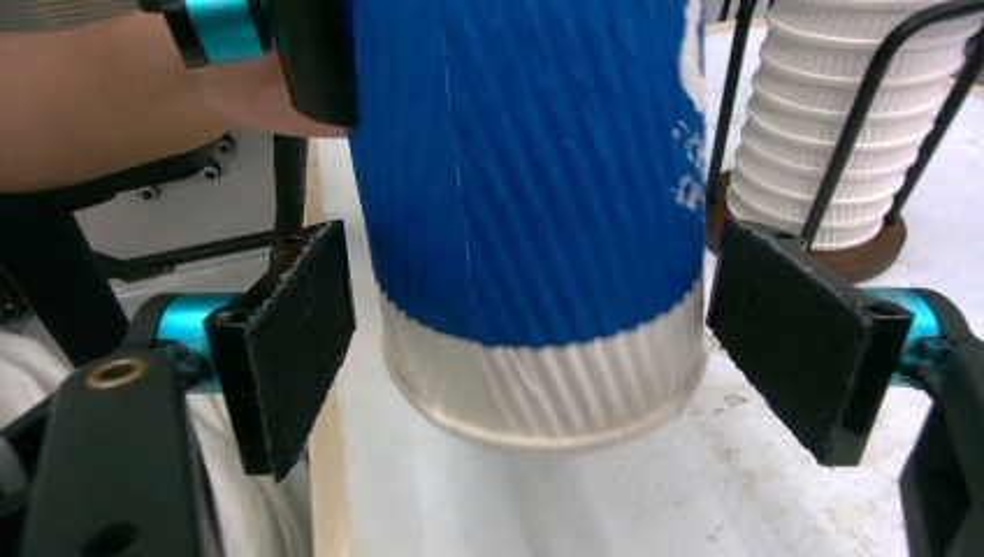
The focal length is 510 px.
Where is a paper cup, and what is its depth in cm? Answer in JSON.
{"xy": [527, 138], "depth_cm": 6.0}
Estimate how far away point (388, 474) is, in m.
0.201
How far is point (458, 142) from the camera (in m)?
0.061
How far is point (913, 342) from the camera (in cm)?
8.6
